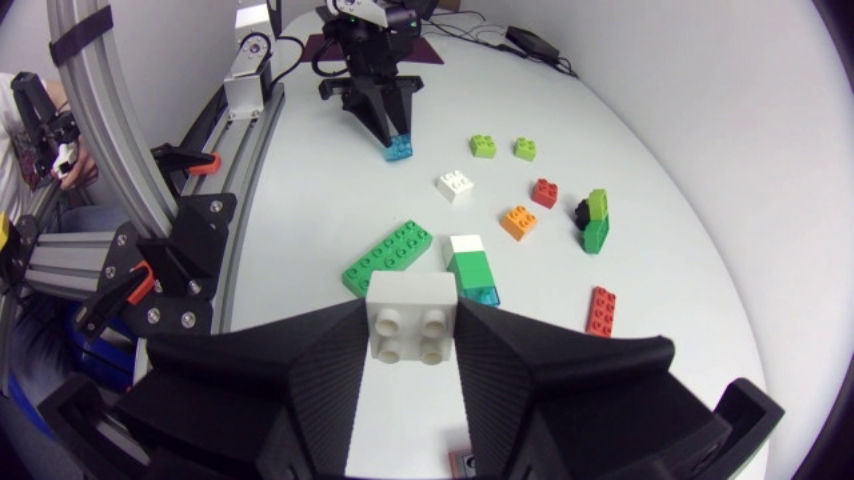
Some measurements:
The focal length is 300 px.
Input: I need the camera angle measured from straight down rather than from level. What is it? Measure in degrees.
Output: 38
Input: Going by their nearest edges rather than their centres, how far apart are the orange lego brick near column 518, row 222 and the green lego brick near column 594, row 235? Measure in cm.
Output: 6.9
